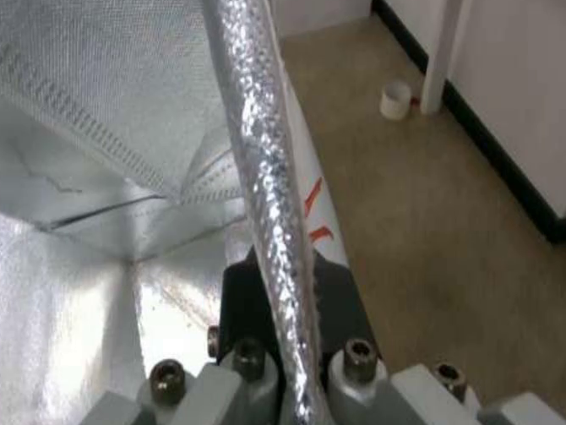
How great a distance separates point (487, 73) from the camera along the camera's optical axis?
1124 mm

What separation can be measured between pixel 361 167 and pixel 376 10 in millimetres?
663

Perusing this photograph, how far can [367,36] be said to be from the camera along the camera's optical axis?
1.491m

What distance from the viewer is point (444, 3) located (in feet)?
3.563

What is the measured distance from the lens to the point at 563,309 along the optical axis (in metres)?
0.907

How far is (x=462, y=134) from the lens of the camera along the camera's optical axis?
47.41 inches

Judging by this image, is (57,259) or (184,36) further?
(57,259)

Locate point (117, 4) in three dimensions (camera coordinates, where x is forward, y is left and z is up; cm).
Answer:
(12.6, 5.3, 4.9)

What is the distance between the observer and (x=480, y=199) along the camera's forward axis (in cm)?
107.6

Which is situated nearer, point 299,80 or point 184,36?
point 184,36

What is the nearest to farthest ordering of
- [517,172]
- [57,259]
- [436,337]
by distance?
1. [57,259]
2. [436,337]
3. [517,172]

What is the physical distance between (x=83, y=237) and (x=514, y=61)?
1069 mm

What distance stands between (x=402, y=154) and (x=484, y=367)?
490mm

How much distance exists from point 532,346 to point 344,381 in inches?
36.43

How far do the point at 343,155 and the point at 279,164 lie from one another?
1.088m

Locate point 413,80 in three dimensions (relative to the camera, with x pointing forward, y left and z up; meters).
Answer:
(1.352, -0.408, 0.310)

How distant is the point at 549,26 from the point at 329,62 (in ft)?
2.101

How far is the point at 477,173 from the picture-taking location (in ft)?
3.686

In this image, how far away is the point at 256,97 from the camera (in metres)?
0.098

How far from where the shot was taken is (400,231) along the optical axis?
1020mm

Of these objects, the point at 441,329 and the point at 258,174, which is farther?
the point at 441,329

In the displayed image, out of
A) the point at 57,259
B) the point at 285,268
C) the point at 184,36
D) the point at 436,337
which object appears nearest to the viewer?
the point at 285,268

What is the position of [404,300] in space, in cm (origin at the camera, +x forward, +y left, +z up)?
(91.2, -26.0, -14.6)
